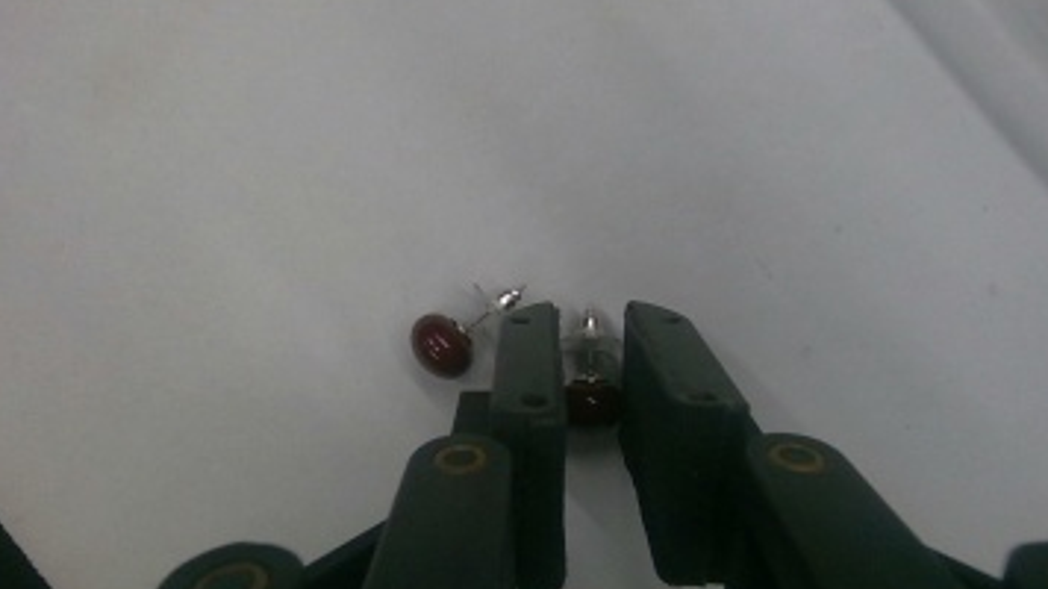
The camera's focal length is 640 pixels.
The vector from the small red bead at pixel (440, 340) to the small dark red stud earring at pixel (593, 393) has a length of 29 millimeters.
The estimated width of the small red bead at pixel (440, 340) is 11 millimeters.
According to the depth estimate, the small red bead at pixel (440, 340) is 106 millimeters from the camera.
